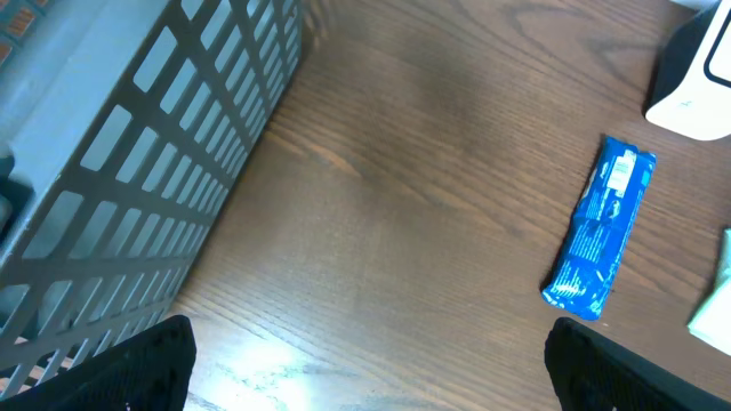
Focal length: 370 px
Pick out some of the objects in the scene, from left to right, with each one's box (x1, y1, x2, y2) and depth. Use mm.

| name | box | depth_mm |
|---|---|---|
| gray plastic basket | [0, 0, 302, 400] | 146 |
| blue snack packet | [541, 137, 656, 321] | 372 |
| white and black device | [645, 0, 731, 140] | 374 |

